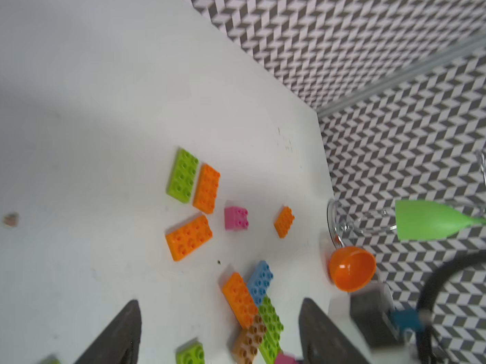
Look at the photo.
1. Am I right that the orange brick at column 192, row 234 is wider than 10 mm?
Yes.
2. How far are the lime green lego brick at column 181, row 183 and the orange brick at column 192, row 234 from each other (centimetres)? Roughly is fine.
Measured point to point, the lime green lego brick at column 181, row 183 and the orange brick at column 192, row 234 are 6 cm apart.
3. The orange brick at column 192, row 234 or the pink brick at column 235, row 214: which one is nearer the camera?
Between the orange brick at column 192, row 234 and the pink brick at column 235, row 214, the one that comes first in depth is the orange brick.
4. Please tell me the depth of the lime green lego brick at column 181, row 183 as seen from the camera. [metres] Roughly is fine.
From the viewpoint of this photo, the lime green lego brick at column 181, row 183 is 0.30 m away.
